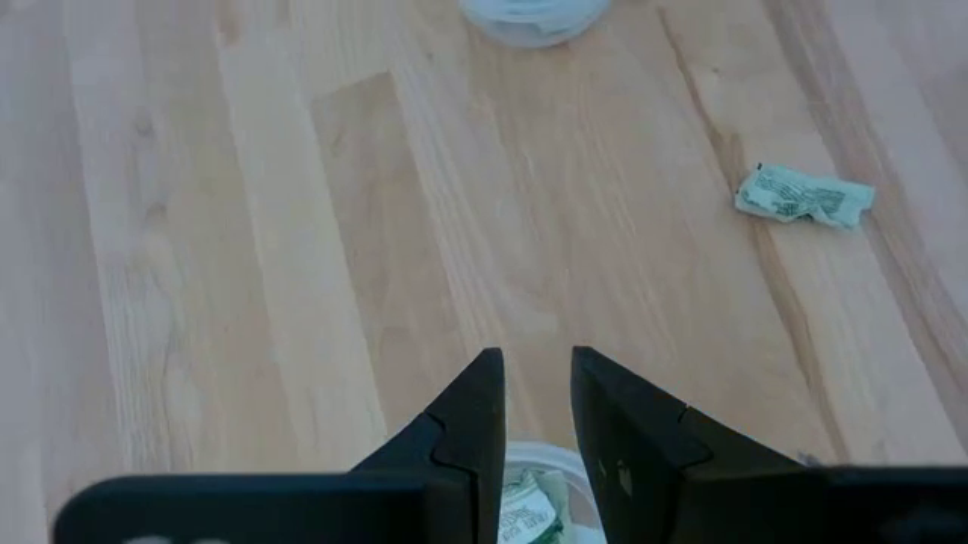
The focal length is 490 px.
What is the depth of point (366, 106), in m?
0.259
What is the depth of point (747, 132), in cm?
22.8
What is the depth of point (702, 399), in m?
0.213
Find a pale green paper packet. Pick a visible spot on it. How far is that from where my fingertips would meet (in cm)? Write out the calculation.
Where the fingertips would meet: at (533, 362), depth ≈ 11.0 cm
Pale green paper packet: at (784, 195), depth ≈ 21.4 cm
Ahead = object depth - fingertip depth = 21.4 - 11.0 = 10.4 cm
Right of the fingertips ≈ 12.0 cm
Down from the fingertips ≈ -5.5 cm
Distance = √(ahead² + right² + down²) = √(10.4² + 12.0² + (-5.5)²) = 16.8 cm
